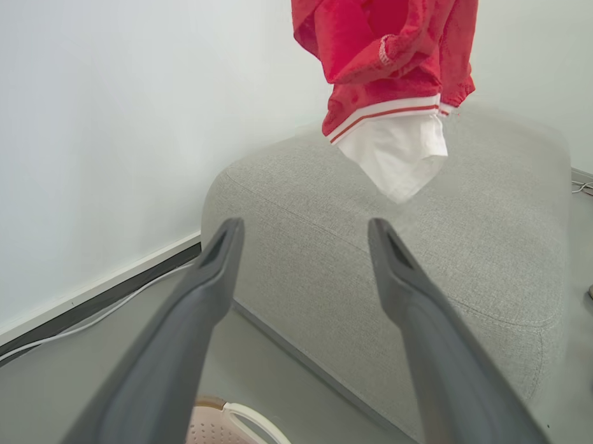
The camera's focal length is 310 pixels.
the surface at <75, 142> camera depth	437 mm
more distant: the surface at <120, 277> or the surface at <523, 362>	the surface at <120, 277>
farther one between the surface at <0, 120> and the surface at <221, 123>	the surface at <221, 123>
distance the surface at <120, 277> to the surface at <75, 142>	271 mm
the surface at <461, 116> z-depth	792 mm
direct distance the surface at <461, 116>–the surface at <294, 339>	705 mm
